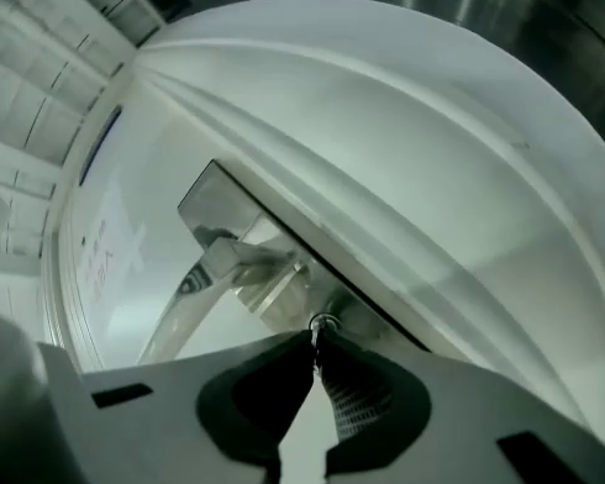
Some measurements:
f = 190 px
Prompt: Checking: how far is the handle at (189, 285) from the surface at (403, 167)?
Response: 138 mm

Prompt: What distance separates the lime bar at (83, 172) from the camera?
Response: can't see any lime bar

